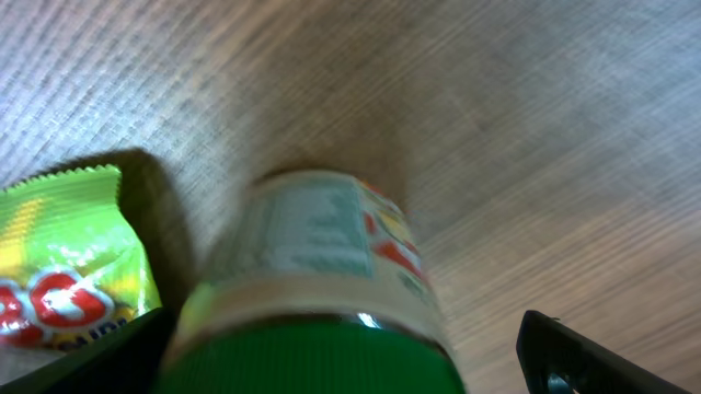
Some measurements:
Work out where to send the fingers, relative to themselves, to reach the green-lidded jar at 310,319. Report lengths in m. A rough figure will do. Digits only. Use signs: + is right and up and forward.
[-0.01, +0.03, -0.03]
